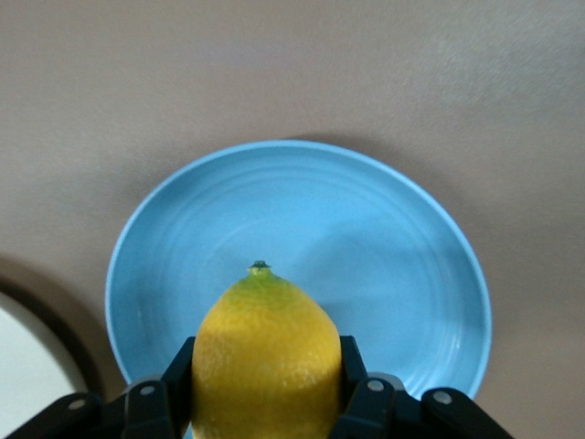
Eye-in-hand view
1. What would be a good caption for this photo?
A robot gripper holds a lemon above a blue plate.
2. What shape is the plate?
Round
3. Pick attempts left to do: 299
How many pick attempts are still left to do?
299 pick attempts
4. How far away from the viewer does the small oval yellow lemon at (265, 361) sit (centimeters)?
11.0 centimetres.
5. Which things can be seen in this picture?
A lemon, a blue plate, black gripper fingers and part of a white round object are in view on a plain surface.
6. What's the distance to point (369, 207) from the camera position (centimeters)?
16.4 centimetres.
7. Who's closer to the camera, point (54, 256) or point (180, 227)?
Point (180, 227).
